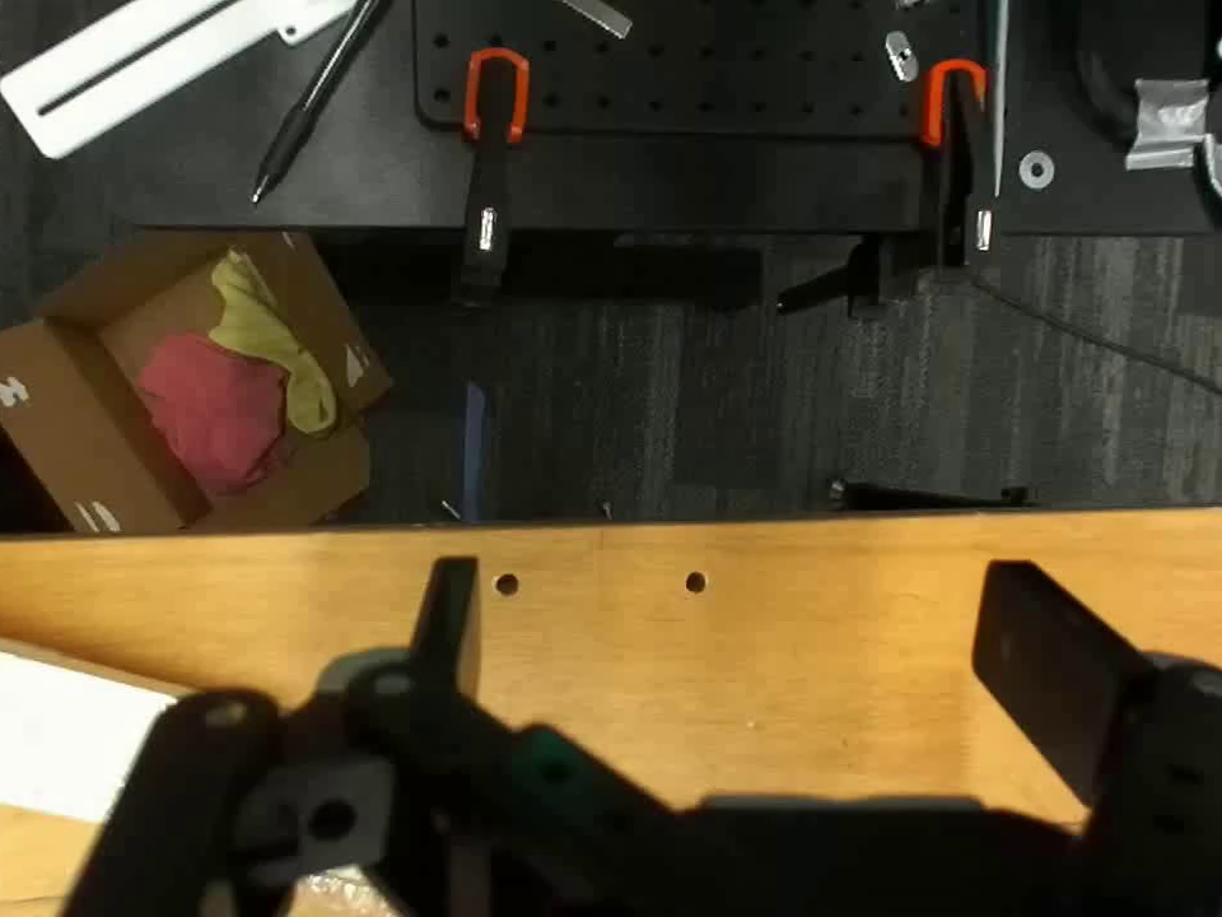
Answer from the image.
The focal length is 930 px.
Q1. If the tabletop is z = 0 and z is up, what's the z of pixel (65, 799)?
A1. Approximately 2.0 cm.

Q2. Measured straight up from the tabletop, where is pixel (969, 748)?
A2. Approximately 0.0 cm.

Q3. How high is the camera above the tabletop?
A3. Approximately 38.8 cm.

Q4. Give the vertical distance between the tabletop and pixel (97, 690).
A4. Approximately 2.1 cm.

